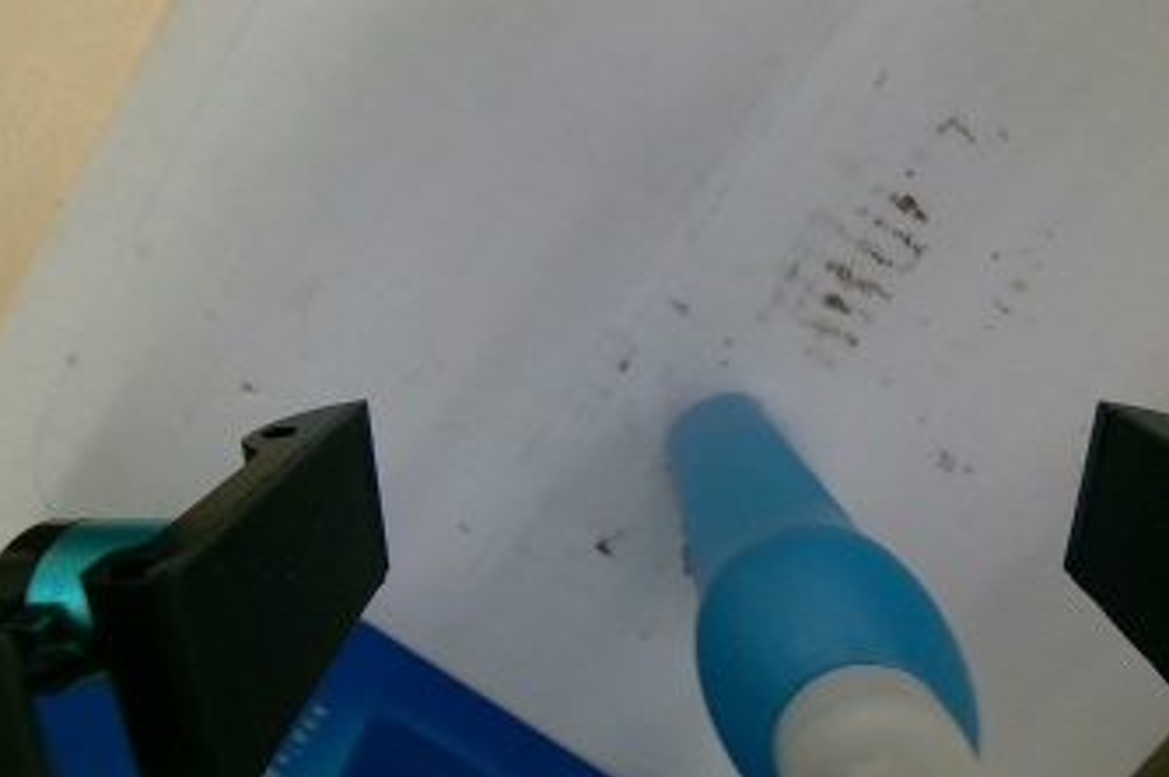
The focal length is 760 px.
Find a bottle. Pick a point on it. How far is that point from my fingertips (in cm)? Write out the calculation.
Where the fingertips would meet: pixel (723, 467), depth ~ 11.4 cm
Bottle: pixel (834, 684), depth ~ 13.1 cm
Forward = object depth - fingertip depth = 13.1 - 11.4 = 1.7 cm
Right of the fingertips ~ 2.1 cm
Down from the fingertips ~ 3.9 cm
Total distance = sqrt(forward**2 + right**2 + down**2) = sqrt(1.7**2 + 2.1**2 + 3.9**2) = 4.7 cm
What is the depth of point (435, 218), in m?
0.29
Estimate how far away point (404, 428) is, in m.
0.30
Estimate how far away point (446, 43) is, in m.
0.27
